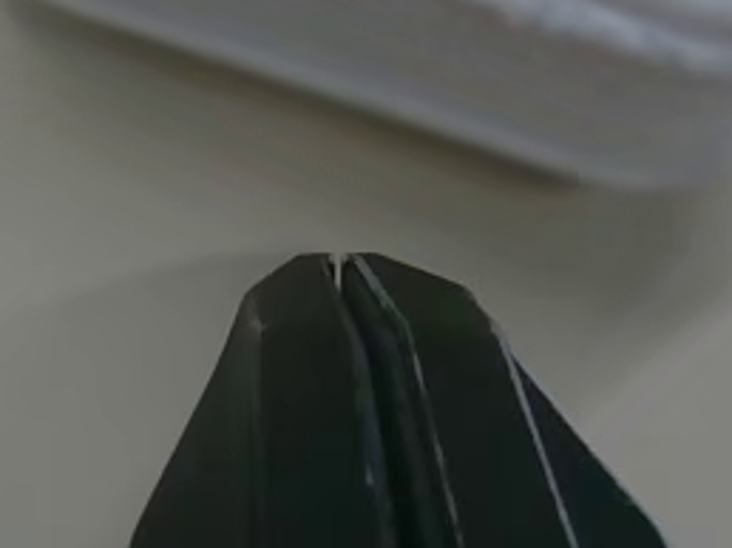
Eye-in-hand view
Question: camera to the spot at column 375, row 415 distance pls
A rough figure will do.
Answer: The depth is 69 mm.

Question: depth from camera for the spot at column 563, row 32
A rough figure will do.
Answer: 97 mm or so.

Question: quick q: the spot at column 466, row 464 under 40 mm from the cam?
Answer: No.

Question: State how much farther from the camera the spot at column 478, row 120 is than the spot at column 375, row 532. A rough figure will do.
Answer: My estimate is 50 mm.

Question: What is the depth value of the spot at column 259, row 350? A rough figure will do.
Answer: Its depth is about 74 mm.

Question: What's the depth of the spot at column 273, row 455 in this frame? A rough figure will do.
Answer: Its depth is about 65 mm.

